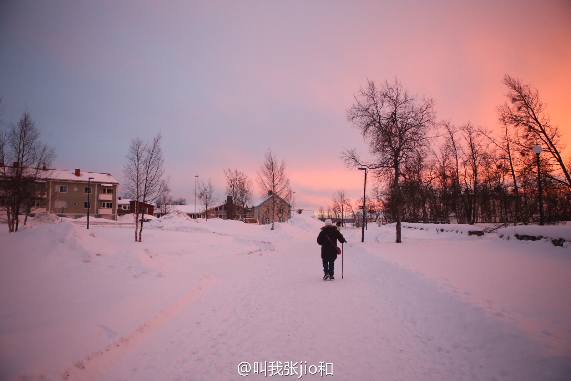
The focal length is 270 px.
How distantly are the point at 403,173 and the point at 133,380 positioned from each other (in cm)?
2042

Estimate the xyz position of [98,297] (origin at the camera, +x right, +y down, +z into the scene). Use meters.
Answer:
(-3.99, 2.28, 5.67)

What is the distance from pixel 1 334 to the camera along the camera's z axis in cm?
376

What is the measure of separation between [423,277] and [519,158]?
17366mm

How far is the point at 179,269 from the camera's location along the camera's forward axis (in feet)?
32.1

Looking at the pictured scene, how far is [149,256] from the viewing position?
31.1 ft

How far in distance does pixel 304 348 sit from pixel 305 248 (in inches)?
652

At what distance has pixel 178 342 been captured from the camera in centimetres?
446

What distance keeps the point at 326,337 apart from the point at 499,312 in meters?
3.03

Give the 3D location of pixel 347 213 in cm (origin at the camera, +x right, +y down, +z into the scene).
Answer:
(1848, 691, 7981)

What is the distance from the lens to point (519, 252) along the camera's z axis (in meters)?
10.5

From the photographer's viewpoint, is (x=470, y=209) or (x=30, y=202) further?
(x=470, y=209)

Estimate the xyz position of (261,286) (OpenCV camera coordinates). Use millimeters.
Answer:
(-767, 3007, 8344)

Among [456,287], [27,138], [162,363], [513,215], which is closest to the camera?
[162,363]

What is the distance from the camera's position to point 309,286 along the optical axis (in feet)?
27.1

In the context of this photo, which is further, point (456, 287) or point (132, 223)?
point (132, 223)

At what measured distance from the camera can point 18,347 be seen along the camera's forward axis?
138 inches

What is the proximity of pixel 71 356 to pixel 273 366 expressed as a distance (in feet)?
8.85

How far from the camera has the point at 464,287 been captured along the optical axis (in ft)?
20.6

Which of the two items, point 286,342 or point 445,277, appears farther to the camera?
point 445,277

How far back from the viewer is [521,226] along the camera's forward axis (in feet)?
39.4

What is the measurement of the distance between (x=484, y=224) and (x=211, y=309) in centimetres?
3028

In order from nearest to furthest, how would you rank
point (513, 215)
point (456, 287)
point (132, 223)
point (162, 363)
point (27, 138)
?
point (162, 363), point (456, 287), point (27, 138), point (513, 215), point (132, 223)
